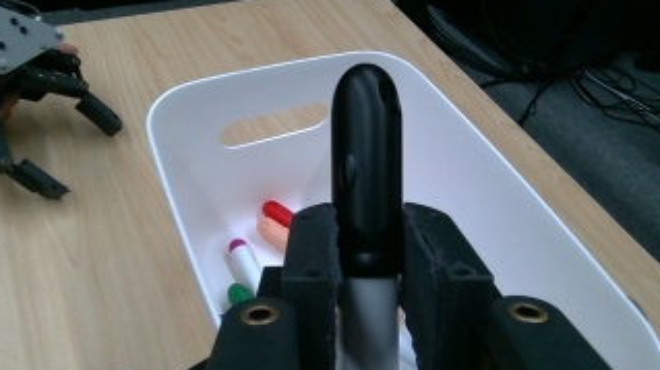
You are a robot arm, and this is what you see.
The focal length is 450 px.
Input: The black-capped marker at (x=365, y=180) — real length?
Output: That's around 4.7 cm.
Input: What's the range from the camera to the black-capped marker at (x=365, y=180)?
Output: The depth is 9.7 cm.
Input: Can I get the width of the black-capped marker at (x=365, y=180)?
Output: I'd say 1.6 cm.
